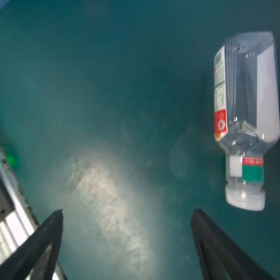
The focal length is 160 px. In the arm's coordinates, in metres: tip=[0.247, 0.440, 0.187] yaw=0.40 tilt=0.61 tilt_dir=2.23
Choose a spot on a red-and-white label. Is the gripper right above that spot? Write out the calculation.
Red-and-white label: at (220, 100)
Where the gripper would land: (140, 174)
Gap right in the image ≈ 0.109 m
Gap up in the image ≈ 0.097 m
Image right, in the arm's axes = (cos(yaw), sin(yaw)) = (cos(0.40), sin(0.40)) = (0.921, 0.389)
Image up, in the arm's axes = (-sin(yaw), cos(yaw)) = (-0.389, 0.921)
Move = gap right × image right + gap up × image up = 0.109 × (0.921, 0.389) + 0.097 × (-0.389, 0.921) = (0.063, 0.132) m
Goal = tip + move = (0.247, 0.440) + (0.063, 0.132) = (0.310, 0.572) m
Distance to move = √(0.063² + 0.132²) = 0.146 m
Lined up (within 0.02 m)? 0.146 ≥ 0.02, so no
